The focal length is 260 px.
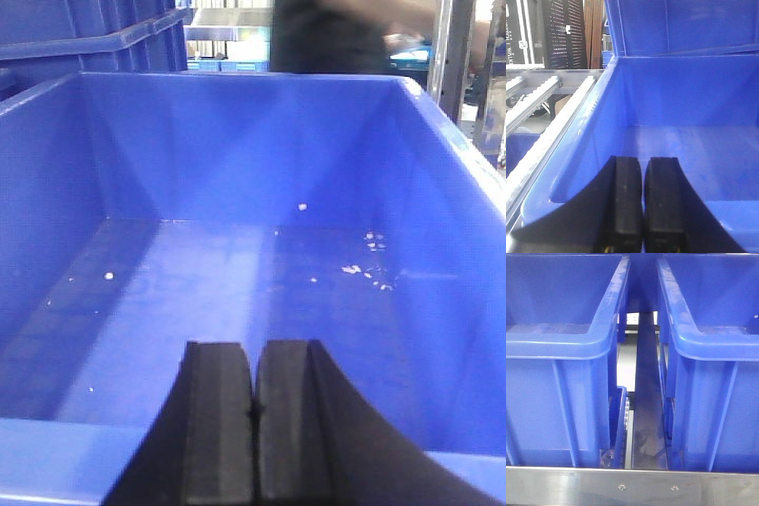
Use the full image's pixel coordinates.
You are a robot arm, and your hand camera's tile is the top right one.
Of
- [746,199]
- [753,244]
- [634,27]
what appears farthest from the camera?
[634,27]

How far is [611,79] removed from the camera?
435mm

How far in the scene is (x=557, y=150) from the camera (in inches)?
8.70

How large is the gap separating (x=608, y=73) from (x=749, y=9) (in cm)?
34.0

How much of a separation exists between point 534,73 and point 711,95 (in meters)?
0.814

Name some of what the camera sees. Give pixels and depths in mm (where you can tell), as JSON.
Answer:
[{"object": "empty large blue bin", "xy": [710, 142], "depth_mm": 546}, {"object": "black case", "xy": [510, 31]}]

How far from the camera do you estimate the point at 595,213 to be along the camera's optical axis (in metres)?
0.075

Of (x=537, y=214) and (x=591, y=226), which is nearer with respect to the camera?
(x=591, y=226)

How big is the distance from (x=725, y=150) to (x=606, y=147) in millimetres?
275

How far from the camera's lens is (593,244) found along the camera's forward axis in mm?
61

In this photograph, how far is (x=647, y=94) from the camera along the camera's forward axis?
59.3 cm

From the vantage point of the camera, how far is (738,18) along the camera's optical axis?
0.550 m

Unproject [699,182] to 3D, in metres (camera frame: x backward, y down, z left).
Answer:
(-0.444, 0.095, -0.113)

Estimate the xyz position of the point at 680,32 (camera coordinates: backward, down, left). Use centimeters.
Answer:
(-56.5, -20.7, -10.6)

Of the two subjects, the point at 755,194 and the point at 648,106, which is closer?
the point at 755,194

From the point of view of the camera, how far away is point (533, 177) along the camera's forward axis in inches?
20.20

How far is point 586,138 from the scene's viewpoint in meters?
0.262

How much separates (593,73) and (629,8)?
0.576m
